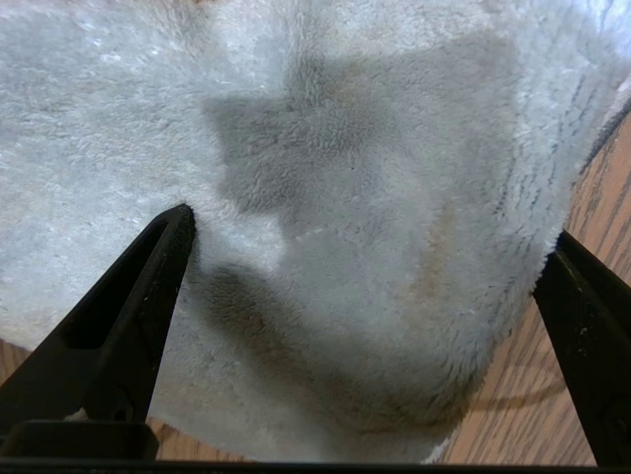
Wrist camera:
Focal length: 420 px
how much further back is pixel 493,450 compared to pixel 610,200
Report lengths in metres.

Approx. 0.042m.

